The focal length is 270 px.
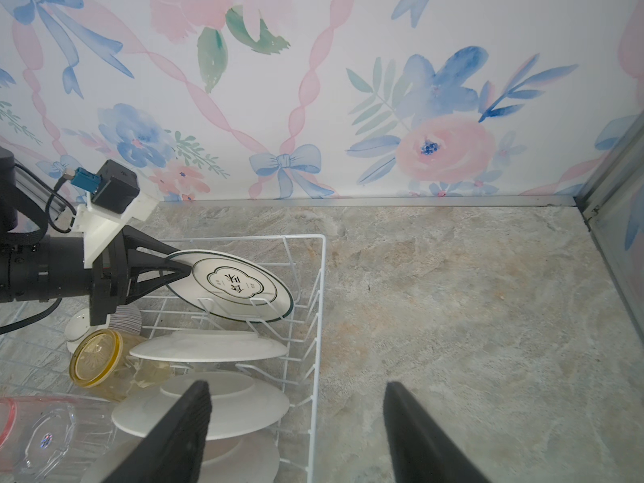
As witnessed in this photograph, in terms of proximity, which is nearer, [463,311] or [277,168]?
[463,311]

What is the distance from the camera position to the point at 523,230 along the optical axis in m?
0.451

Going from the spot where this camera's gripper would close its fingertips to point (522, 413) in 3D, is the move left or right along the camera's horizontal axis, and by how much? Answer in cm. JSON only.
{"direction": "right", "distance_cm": 23.0}

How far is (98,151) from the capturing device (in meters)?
0.544

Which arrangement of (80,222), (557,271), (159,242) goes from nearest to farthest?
(80,222) → (159,242) → (557,271)

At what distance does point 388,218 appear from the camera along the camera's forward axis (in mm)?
498

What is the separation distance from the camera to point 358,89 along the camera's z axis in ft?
1.314

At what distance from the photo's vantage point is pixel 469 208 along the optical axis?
1.597 ft

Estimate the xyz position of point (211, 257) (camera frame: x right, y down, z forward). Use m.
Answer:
(-0.138, 0.019, 0.321)

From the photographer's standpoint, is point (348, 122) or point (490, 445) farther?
point (348, 122)

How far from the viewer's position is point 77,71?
416 millimetres

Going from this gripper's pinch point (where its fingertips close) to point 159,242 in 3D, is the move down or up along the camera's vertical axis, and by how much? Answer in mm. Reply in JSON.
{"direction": "up", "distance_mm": 49}

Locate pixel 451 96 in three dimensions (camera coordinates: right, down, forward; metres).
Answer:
(0.178, -0.190, 0.397)

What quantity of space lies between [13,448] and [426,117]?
653mm

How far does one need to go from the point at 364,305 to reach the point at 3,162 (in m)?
0.412

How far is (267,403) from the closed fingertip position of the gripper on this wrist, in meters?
0.195

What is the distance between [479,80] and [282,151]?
30.9 cm

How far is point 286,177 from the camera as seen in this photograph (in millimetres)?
542

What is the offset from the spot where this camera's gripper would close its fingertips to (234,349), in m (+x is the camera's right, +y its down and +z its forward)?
(-0.077, 0.050, 0.167)

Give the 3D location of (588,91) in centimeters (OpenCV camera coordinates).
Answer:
(33.4, -17.8, 37.9)

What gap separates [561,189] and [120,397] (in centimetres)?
72.5

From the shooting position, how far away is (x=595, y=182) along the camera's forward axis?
0.461 m

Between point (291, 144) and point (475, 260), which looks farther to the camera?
point (291, 144)

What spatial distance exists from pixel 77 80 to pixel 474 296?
0.717 meters

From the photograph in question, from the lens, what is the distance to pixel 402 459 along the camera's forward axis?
8.3 cm

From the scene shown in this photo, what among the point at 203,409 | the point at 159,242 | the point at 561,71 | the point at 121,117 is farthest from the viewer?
the point at 121,117

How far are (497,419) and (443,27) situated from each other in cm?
42.8
